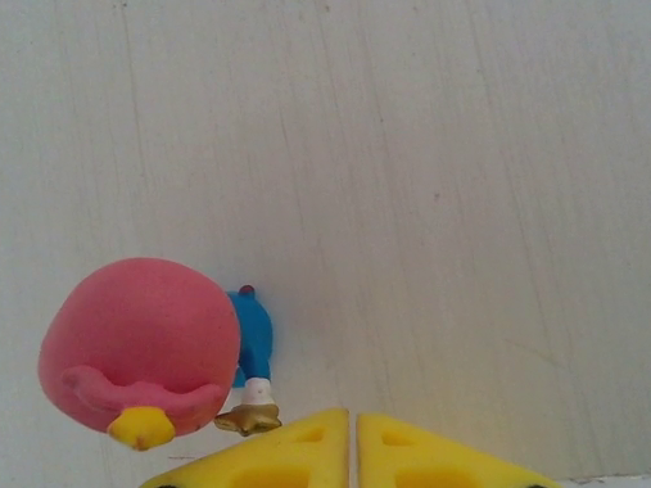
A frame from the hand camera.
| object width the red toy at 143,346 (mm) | 28 |
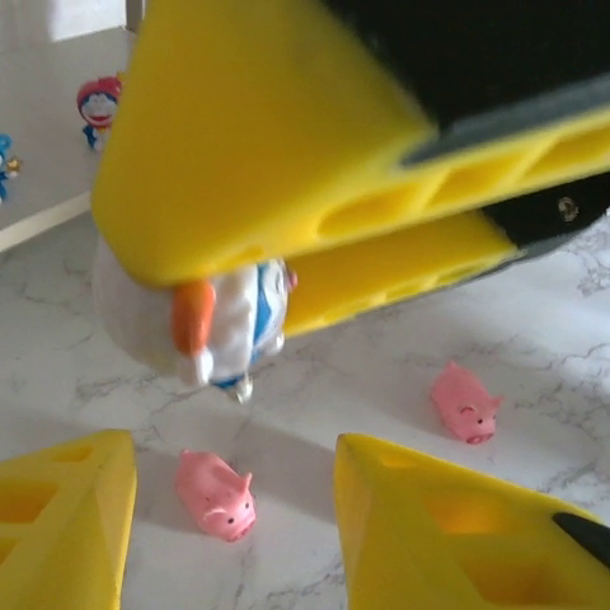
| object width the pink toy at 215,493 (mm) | 45 |
